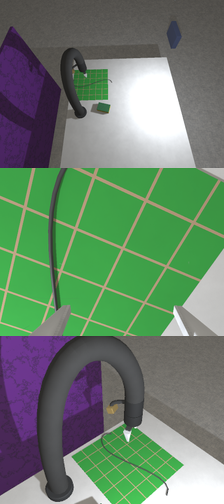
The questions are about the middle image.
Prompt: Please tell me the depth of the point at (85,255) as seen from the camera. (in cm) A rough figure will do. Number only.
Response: 17

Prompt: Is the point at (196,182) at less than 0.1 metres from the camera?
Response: no

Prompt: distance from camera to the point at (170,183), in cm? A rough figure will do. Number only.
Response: 14

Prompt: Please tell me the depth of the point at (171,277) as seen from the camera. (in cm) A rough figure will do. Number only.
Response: 18

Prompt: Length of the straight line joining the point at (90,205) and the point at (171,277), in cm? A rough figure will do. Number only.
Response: 12

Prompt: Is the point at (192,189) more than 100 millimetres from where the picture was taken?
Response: yes

